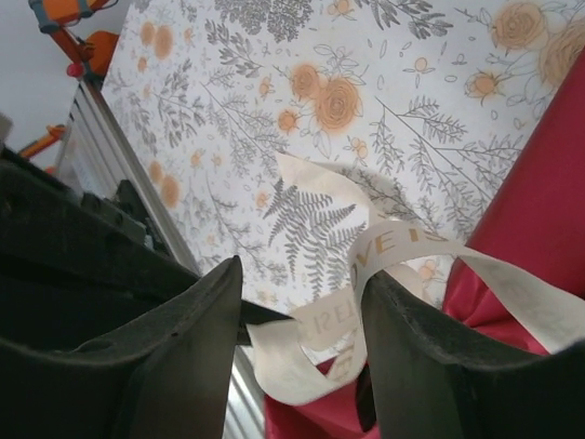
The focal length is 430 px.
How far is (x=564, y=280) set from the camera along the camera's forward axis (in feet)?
0.69

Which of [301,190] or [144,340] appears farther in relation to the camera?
[301,190]

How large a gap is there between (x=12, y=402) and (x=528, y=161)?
0.24 metres

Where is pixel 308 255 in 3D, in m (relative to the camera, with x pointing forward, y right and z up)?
(0.384, 0.015, -0.032)

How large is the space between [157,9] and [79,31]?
7.22 inches

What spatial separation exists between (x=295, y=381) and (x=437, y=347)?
9.1 cm

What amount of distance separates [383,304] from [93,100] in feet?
2.22

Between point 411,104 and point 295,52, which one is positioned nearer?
point 411,104

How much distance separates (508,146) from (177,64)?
38.6 centimetres

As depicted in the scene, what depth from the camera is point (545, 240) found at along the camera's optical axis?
21.4 cm

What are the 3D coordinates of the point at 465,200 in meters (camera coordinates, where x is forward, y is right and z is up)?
(0.284, 0.117, 0.013)

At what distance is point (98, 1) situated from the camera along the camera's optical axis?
24.10 inches

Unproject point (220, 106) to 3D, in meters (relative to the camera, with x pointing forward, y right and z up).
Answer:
(0.453, -0.077, 0.120)

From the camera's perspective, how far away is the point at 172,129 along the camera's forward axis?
1.697ft

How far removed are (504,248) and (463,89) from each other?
0.12 m

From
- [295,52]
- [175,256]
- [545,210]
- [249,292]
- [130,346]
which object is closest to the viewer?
[130,346]

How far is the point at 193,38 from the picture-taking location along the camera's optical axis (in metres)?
0.48

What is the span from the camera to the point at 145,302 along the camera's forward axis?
14.5 cm

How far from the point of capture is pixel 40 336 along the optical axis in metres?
0.12

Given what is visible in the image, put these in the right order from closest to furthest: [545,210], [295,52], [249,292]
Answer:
[545,210] → [295,52] → [249,292]

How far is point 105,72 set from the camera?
0.70 m

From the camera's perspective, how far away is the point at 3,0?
0.55 meters

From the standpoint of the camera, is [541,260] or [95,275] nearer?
[95,275]
